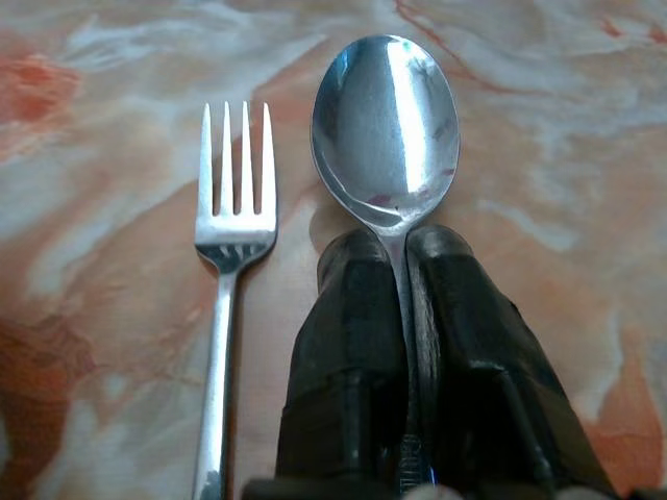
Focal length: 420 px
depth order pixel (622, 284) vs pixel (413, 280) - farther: Pixel (622, 284)
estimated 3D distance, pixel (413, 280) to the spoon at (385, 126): 48 millimeters
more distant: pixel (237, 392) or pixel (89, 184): Pixel (89, 184)
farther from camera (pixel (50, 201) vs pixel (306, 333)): Pixel (50, 201)
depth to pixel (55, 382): 98 millimeters
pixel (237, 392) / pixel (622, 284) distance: 111 millimeters
